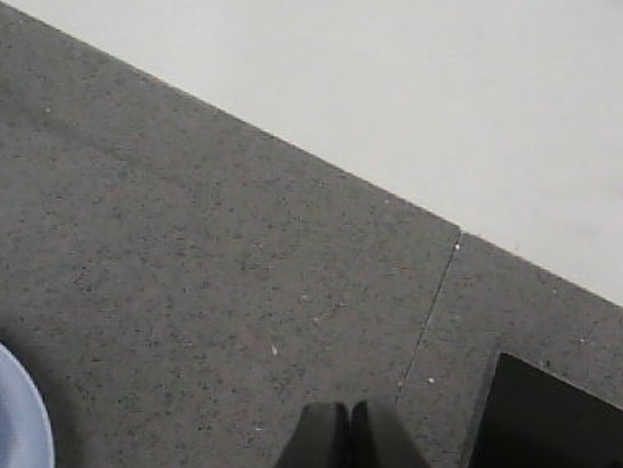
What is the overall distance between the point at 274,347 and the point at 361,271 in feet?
0.331

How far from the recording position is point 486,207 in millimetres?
643

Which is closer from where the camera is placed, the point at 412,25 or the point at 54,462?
the point at 54,462

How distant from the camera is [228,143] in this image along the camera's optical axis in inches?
25.91

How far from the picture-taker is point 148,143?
0.636 metres

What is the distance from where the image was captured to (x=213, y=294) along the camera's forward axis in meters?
0.562

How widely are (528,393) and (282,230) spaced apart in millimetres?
218

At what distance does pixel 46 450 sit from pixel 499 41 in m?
0.378

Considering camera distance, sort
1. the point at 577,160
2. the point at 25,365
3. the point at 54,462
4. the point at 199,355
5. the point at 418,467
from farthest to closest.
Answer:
the point at 577,160
the point at 199,355
the point at 25,365
the point at 54,462
the point at 418,467

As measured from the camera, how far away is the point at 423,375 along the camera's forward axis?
0.564m

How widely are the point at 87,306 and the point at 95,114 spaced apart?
0.588 feet

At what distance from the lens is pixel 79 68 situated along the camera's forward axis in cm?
66.9

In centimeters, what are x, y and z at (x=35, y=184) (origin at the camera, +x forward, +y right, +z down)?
(58.4, -19.4, -3.4)

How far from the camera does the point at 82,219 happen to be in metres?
0.575

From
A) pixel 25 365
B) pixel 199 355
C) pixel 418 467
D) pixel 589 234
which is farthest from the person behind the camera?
pixel 589 234

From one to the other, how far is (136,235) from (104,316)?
7.2cm

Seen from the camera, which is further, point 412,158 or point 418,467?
point 412,158

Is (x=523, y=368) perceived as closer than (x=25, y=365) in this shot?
No

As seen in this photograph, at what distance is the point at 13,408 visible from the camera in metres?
0.456

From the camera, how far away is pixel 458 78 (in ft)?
1.878

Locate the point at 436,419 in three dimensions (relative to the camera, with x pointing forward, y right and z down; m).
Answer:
(0.544, 0.086, 0.128)

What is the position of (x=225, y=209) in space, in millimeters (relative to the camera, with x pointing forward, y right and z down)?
(615, -65, -17)

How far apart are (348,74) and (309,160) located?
9.0 centimetres
